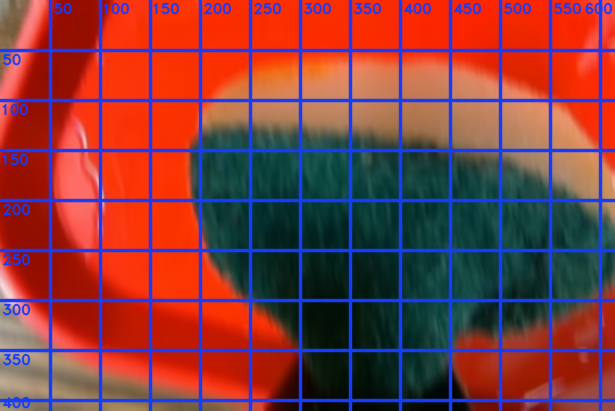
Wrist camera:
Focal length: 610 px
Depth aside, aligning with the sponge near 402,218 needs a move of 0.2 in to the right and 1.3 in up.
